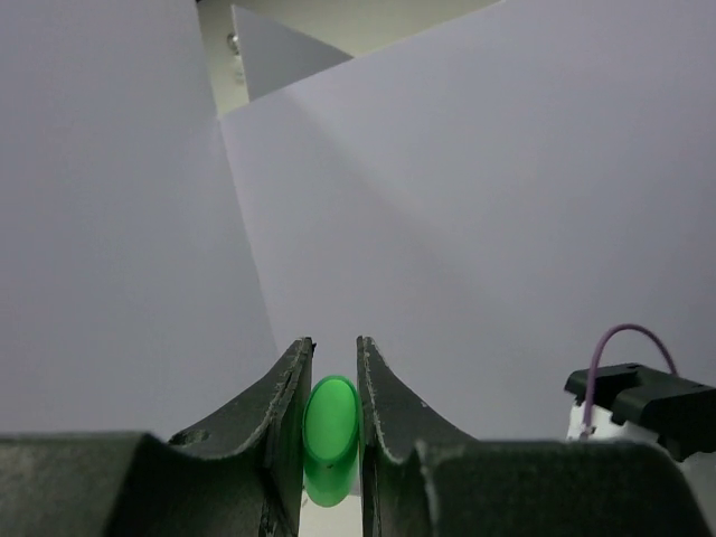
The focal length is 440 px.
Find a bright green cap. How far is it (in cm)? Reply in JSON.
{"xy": [331, 416], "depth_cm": 11.3}
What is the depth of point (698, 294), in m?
0.673
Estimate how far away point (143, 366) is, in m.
0.742
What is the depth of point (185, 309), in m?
0.841
